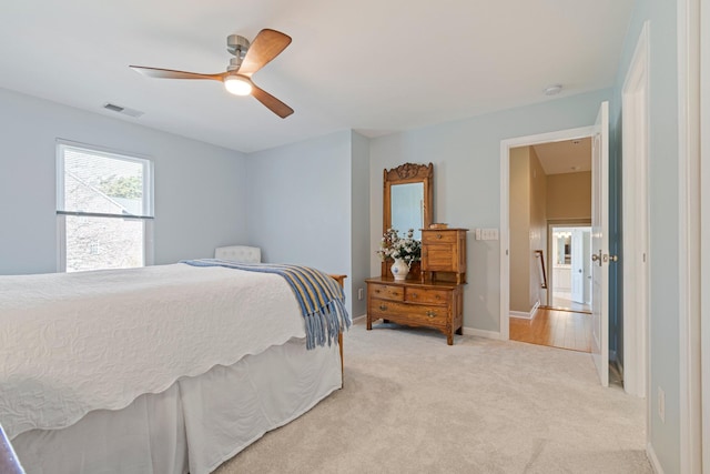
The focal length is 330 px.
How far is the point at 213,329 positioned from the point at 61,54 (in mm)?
2445

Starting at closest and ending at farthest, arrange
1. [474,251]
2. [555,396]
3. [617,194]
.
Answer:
1. [555,396]
2. [617,194]
3. [474,251]

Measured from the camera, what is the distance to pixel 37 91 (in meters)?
2.97

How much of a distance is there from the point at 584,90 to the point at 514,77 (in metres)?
0.82

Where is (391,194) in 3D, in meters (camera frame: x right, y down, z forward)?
(0.47, -0.54, 4.22)

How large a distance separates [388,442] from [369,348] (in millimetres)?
1479

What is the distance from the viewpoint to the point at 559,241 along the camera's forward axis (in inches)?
350

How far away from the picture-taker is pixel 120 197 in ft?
12.3

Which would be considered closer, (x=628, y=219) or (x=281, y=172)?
(x=628, y=219)

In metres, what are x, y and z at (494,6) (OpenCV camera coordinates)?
(0.81, -1.35, 1.91)

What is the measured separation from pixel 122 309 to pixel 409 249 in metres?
3.01

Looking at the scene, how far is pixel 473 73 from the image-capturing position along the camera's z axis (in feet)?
8.84

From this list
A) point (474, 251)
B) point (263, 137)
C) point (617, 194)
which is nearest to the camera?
point (617, 194)

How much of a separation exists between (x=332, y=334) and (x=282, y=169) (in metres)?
3.19

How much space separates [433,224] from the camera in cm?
367

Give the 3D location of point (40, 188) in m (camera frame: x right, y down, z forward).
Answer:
(-3.01, -0.47, 3.13)

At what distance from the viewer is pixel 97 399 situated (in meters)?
1.14

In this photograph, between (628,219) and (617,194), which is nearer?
(628,219)

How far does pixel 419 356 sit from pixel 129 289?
2334mm

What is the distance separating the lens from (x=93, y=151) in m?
3.50

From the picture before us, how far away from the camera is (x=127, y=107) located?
3.31 metres

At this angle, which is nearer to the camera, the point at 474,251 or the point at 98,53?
the point at 98,53

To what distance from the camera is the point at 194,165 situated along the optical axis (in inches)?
173
